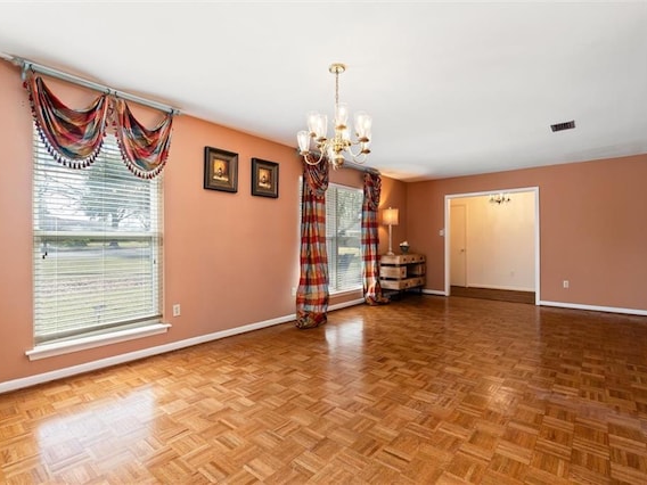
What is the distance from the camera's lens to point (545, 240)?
5774 millimetres

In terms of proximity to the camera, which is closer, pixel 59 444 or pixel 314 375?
pixel 59 444

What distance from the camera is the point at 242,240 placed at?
404cm

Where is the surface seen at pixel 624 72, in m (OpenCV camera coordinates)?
(2.26, -1.28, 2.64)

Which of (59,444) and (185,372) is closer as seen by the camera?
(59,444)

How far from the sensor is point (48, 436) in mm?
1894

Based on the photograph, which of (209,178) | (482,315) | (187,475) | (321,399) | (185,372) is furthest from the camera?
(482,315)

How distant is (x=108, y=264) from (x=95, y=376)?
912 mm

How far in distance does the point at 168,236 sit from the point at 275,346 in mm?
1532

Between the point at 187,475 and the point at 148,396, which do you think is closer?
the point at 187,475

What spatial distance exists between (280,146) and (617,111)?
358 centimetres

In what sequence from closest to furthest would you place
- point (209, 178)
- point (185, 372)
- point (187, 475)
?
point (187, 475)
point (185, 372)
point (209, 178)

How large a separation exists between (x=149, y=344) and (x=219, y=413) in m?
1.44

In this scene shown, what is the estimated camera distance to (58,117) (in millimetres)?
2556

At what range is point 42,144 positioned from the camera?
2608 millimetres

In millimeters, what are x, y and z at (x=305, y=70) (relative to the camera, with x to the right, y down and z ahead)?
(-132, -1278, 2563)

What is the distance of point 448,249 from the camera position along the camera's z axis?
6792 millimetres

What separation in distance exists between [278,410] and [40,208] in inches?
91.6

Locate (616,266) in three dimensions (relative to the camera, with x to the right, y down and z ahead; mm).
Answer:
(4351, 363, 5216)

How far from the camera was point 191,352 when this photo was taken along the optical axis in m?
3.35

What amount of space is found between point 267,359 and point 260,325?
3.59 ft

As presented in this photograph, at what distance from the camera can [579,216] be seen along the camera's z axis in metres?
5.49

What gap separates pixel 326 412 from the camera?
86.3 inches
